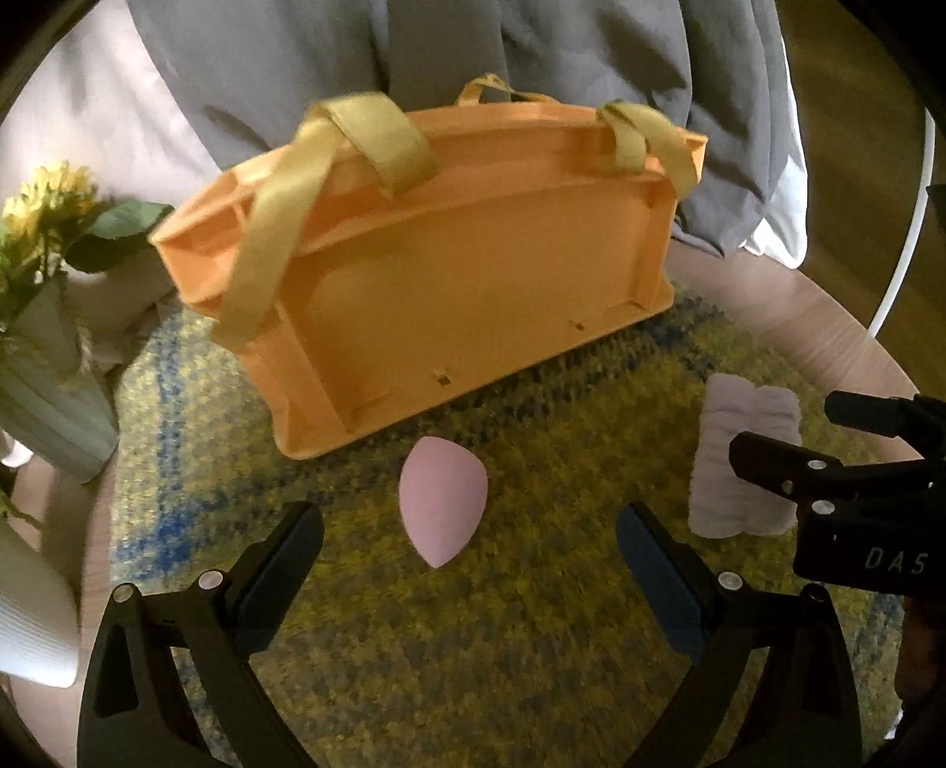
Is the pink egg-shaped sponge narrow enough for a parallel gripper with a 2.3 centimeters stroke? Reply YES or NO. NO
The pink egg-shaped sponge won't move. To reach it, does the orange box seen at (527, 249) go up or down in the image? down
